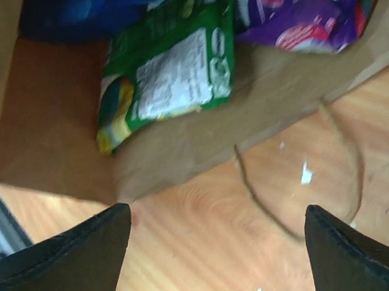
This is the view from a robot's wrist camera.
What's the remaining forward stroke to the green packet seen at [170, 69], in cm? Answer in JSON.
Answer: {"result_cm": 15.6}
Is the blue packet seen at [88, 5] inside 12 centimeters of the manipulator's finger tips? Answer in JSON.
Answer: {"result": false}
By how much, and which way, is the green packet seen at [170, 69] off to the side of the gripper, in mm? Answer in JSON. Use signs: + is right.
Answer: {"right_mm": -41}
